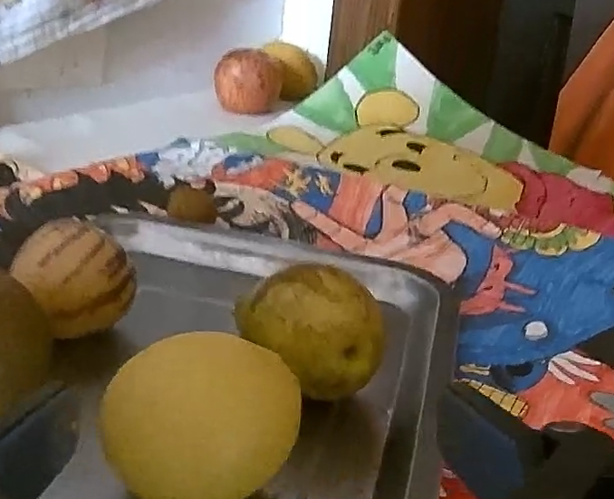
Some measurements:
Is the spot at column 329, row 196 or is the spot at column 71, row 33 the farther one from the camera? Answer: The spot at column 71, row 33
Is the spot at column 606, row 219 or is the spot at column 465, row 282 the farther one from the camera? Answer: The spot at column 606, row 219
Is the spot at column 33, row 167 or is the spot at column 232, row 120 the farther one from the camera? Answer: The spot at column 232, row 120
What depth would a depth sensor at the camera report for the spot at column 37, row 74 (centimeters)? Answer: 52.2 centimetres
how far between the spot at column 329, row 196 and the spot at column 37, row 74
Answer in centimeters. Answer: 28.2 centimetres
